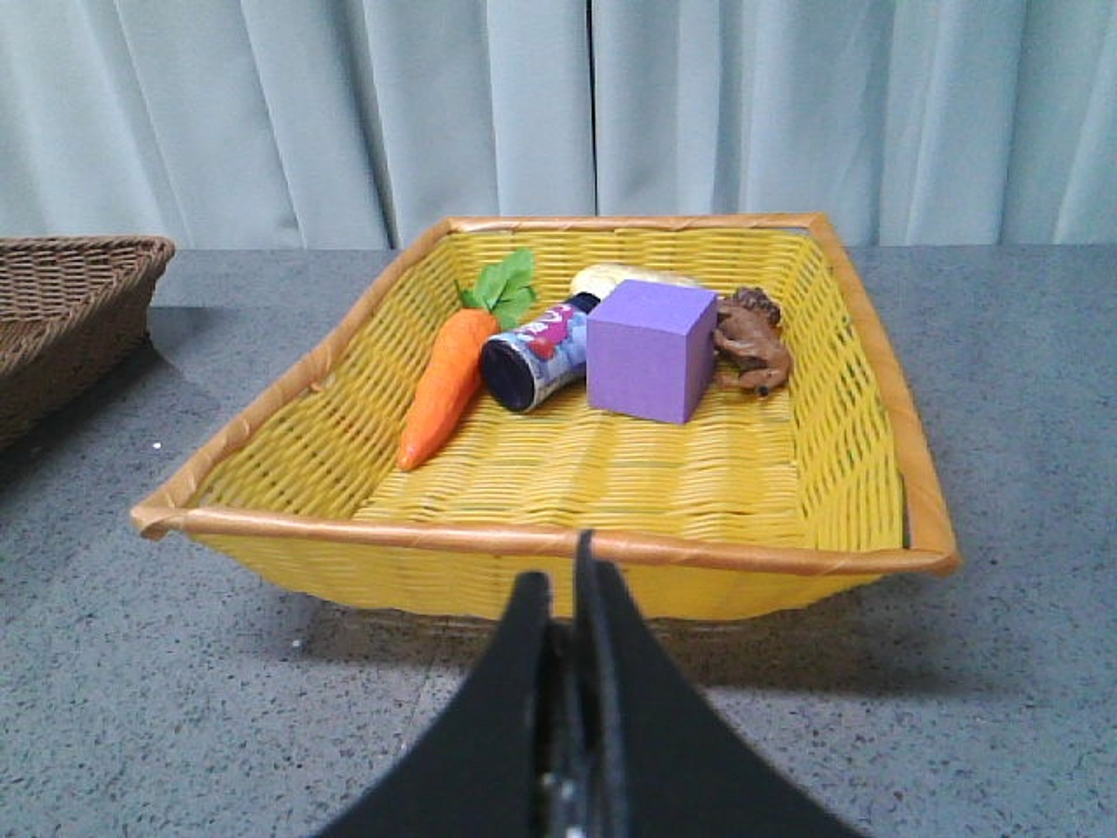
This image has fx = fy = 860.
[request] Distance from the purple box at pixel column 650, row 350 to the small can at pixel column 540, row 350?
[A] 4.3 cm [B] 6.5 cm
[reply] [B]
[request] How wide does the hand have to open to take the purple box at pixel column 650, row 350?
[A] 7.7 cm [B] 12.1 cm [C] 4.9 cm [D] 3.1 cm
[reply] [A]
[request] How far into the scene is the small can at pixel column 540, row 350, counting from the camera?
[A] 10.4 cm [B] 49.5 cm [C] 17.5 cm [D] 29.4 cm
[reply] [B]
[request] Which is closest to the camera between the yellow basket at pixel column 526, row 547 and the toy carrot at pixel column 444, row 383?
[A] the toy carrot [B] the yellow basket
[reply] [B]
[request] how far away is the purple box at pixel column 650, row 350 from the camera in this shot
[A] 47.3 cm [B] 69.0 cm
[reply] [A]
